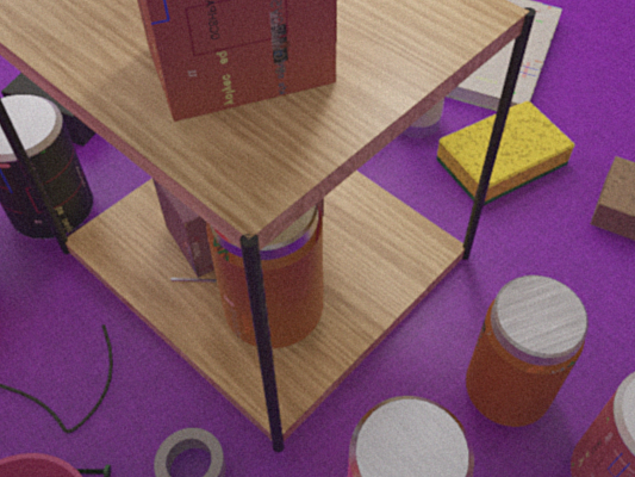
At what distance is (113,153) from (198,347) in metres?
0.245

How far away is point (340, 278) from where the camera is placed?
0.615 metres

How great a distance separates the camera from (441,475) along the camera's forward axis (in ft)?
1.384

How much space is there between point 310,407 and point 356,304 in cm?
9.5

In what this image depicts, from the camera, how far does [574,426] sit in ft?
1.809

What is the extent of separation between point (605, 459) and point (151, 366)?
13.42 inches

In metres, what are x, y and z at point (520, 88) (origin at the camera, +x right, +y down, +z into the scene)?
(0.211, -0.155, 0.746)

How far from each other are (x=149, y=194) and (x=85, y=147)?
0.349ft

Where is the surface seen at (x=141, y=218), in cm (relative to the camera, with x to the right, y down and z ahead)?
(-15.6, -1.8, 65.5)

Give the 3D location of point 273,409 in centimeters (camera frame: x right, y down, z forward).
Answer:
(-2.8, 11.1, 48.0)

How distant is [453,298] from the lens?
24.39 inches

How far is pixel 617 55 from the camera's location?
0.805 m

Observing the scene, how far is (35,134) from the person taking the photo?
58.5 centimetres

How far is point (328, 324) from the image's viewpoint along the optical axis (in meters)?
0.589

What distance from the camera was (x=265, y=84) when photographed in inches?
14.95

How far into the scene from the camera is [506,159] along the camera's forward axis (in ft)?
2.211
